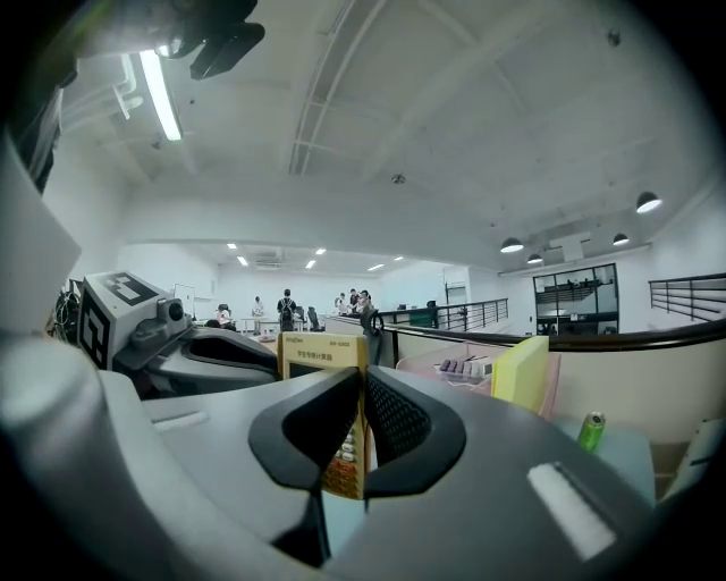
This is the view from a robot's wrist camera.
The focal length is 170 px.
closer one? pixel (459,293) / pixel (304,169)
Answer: pixel (304,169)
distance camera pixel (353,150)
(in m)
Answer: approx. 2.26 m
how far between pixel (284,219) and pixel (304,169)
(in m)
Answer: approx. 0.92 m
